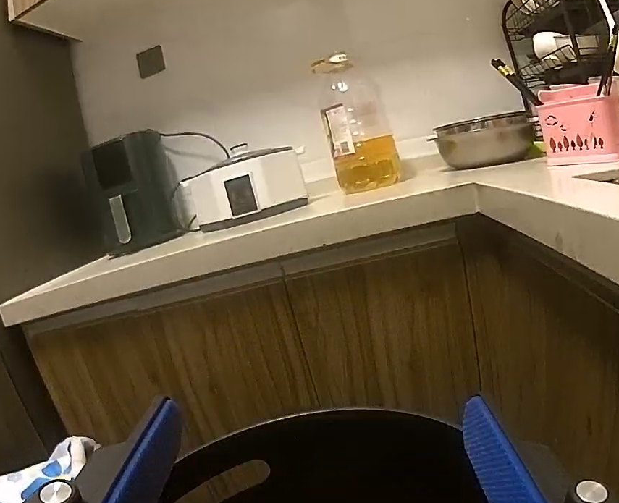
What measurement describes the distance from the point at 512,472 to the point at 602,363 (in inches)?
14.03

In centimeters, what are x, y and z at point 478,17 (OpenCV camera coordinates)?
(48.7, -69.9, 111.8)

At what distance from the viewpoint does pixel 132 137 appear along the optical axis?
43.37 inches

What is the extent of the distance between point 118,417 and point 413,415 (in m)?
0.806

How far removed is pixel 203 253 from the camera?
2.434 feet

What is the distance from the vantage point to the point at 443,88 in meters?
1.175

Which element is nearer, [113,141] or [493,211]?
[493,211]

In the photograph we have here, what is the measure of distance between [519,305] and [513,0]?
0.833 meters

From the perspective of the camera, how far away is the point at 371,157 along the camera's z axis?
3.324 feet

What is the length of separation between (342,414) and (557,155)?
640mm

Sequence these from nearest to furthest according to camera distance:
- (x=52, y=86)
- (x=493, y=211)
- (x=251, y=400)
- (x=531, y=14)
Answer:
(x=493, y=211) < (x=251, y=400) < (x=531, y=14) < (x=52, y=86)

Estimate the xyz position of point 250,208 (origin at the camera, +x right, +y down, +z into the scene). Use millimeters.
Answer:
(-126, -93, 960)

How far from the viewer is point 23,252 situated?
93.0 cm

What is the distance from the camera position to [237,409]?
2.644 ft

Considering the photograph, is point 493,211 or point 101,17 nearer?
point 493,211

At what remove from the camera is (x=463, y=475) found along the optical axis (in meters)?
0.218

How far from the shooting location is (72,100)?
123.4 cm

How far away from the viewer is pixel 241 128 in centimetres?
125.1

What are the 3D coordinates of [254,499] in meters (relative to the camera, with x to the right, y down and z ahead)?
(-0.040, 0.174, 0.280)

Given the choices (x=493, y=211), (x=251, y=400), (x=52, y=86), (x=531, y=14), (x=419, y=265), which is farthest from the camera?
(x=52, y=86)

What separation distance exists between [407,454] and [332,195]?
85.3 cm

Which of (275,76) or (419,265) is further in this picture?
(275,76)

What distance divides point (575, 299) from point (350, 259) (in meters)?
0.389
